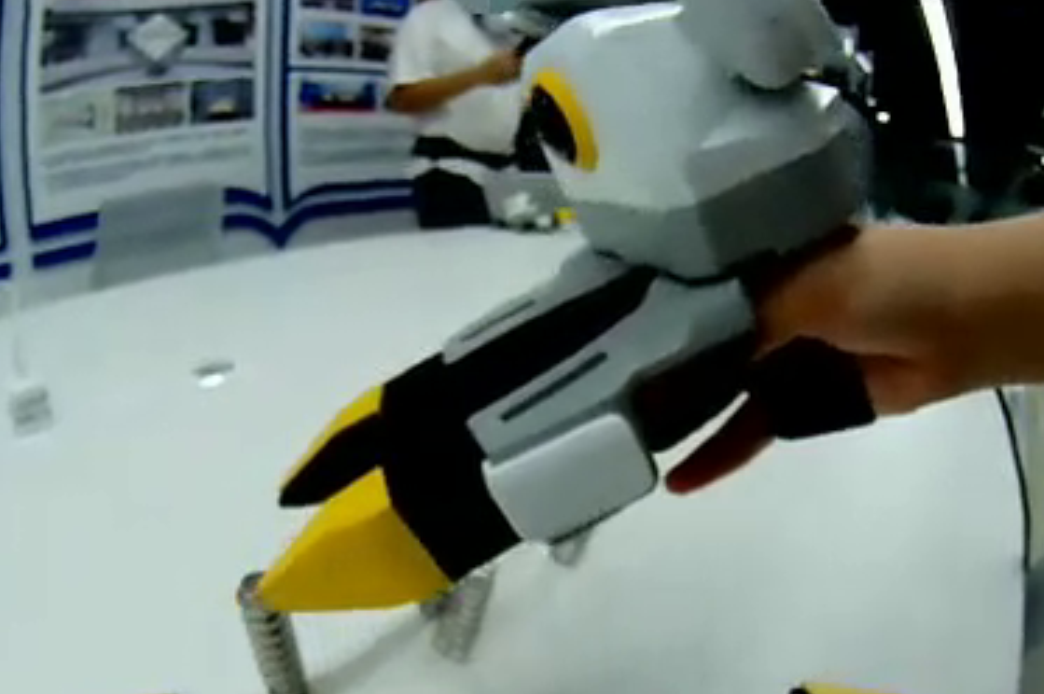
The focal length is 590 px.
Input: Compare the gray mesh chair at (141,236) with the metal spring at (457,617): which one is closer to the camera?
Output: The nearer one is the metal spring.
